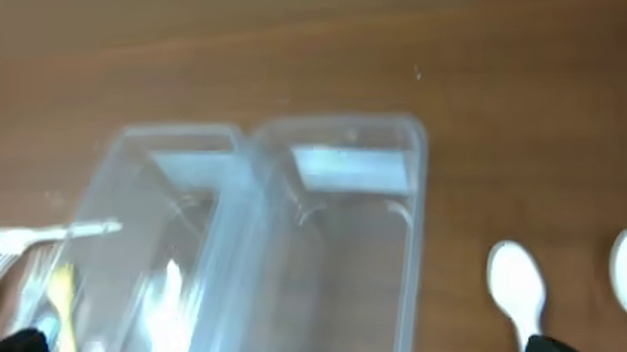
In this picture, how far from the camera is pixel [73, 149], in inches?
22
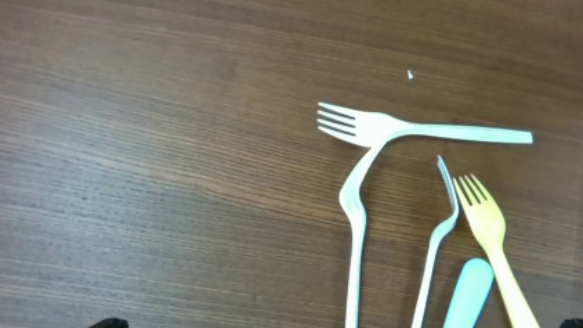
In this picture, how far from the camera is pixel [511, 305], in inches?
11
